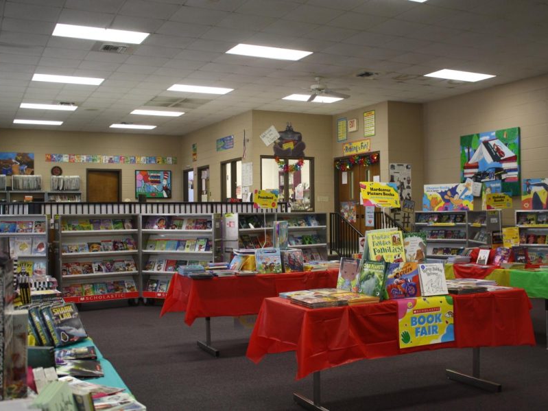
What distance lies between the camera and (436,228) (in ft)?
36.4

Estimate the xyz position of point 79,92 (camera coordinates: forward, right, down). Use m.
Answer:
(10.75, -3.72, -2.16)

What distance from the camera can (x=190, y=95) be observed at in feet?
37.1

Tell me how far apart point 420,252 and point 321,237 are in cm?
491

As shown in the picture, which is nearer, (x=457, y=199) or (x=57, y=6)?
(x=57, y=6)

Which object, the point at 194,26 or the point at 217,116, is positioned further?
the point at 217,116

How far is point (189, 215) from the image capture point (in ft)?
29.3

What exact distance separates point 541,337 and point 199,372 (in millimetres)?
3776

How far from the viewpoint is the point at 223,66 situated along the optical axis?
356 inches

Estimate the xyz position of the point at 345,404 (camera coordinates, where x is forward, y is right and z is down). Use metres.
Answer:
(4.13, 0.53, 1.46)

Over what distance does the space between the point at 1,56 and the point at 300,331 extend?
22.4 feet

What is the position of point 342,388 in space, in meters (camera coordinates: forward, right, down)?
(4.50, 0.55, 1.46)

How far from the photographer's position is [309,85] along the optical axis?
34.1 feet

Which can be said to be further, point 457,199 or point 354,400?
point 457,199

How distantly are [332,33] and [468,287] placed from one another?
4424mm

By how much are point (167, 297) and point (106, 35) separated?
12.0 ft

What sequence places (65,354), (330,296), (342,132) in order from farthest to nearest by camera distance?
1. (342,132)
2. (330,296)
3. (65,354)

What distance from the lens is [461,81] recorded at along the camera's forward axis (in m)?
10.2

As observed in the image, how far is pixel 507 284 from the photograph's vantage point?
18.7ft

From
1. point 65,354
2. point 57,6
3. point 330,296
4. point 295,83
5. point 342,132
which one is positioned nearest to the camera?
point 65,354

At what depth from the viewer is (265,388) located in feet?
14.8

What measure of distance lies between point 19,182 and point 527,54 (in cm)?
1201

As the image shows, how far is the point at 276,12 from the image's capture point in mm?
6586
